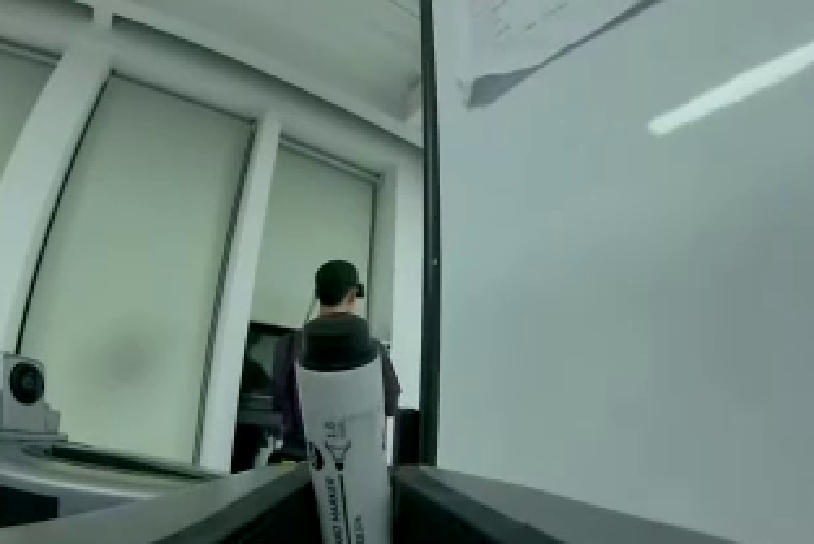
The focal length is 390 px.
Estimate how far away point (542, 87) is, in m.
0.170
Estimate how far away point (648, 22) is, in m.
0.123
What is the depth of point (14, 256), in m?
1.045
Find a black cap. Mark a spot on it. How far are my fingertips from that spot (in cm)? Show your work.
Where the fingertips would meet: at (335, 453), depth ≈ 10.7 cm
Black cap: at (339, 344), depth ≈ 9.1 cm
Forward = object depth - fingertip depth = 9.1 - 10.7 = -1.6 cm
Right of the fingertips ≈ 0.2 cm
Down from the fingertips ≈ -3.5 cm
Straight-line distance = sqrt(forward^2 + right^2 + down^2) = sqrt((-1.6)^2 + 0.2^2 + (-3.5)^2) = 3.9 cm
